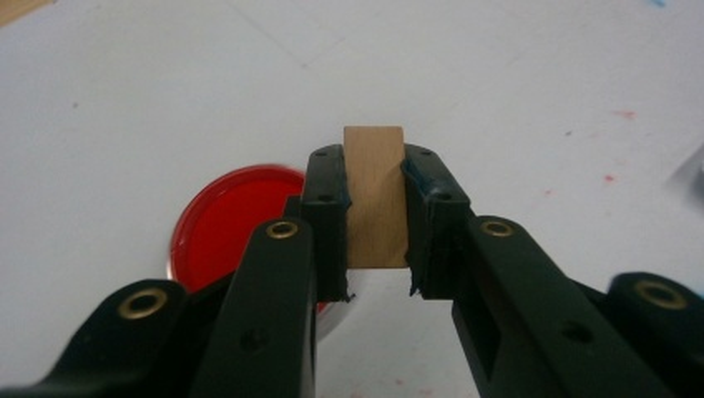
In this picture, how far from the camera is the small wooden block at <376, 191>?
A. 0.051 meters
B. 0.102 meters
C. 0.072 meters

B. 0.102 meters

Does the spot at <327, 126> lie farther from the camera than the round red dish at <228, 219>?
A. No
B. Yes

B. Yes

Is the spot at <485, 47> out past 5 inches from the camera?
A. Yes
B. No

A. Yes

